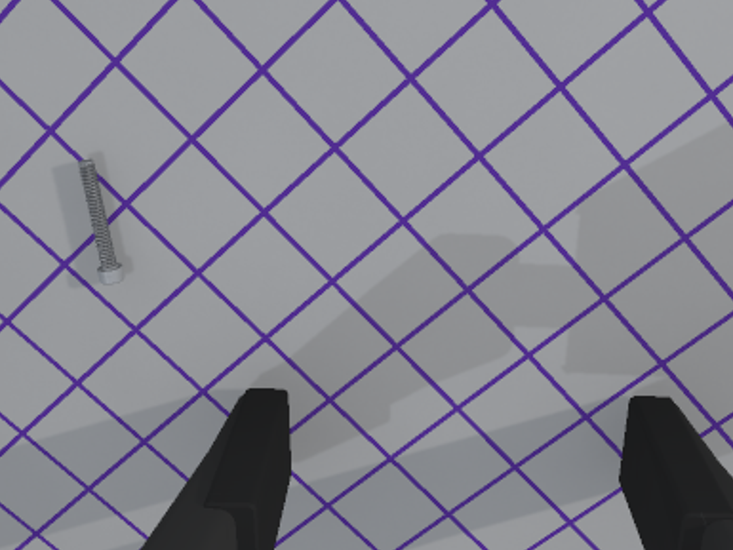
From the lens, the surface at [638, 295] is about 0.16 metres away.
The range from the camera to the bolt seen at [99, 225] is 0.16 metres.
Along the camera's viewing axis, the surface at [157, 398] is 0.18 metres out.
Checking the surface at [440, 200] against the surface at [2, 457], the farther from the camera turns out to be the surface at [2, 457].
The depth of the surface at [39, 318] is 0.17 metres.
The surface at [27, 345] is at a depth of 0.17 metres.
The camera sees the surface at [336, 273] at a depth of 0.16 metres.
